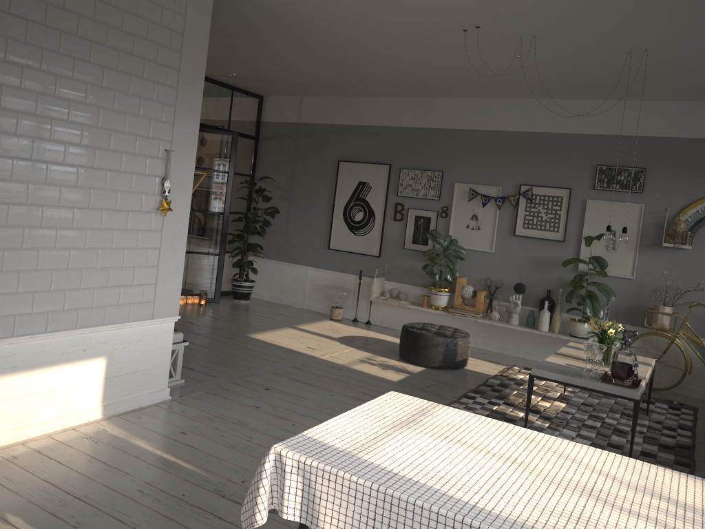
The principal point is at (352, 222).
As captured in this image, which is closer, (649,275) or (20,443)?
(20,443)

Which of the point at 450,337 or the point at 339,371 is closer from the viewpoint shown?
the point at 339,371

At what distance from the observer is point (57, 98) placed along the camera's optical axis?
3345 millimetres

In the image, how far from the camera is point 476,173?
744 centimetres

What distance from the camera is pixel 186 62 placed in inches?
162

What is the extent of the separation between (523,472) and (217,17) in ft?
15.1

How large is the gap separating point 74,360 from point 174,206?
1158 mm

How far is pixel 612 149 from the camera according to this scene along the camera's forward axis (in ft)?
21.9

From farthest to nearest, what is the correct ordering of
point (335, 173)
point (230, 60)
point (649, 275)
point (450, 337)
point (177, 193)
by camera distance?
point (335, 173) > point (230, 60) > point (649, 275) > point (450, 337) > point (177, 193)

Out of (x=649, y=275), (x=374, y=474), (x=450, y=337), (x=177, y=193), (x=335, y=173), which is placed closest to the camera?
(x=374, y=474)

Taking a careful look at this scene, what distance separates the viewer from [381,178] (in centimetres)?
807

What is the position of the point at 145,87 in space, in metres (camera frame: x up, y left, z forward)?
(0.85, 1.30, 3.84)

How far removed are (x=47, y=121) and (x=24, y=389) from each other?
58.7 inches

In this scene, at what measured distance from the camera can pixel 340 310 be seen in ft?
26.2

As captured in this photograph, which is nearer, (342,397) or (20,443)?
(20,443)

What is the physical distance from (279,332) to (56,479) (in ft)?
12.9

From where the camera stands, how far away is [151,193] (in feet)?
13.1

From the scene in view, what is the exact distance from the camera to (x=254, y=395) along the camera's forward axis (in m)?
4.64

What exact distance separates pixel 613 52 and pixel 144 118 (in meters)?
3.66

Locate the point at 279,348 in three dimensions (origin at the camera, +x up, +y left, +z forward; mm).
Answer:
(-1271, 740, 6146)

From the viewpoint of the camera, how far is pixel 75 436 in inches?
139

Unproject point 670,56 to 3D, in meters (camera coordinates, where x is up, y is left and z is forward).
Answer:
(1.33, -2.54, 4.86)

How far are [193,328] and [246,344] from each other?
744 mm
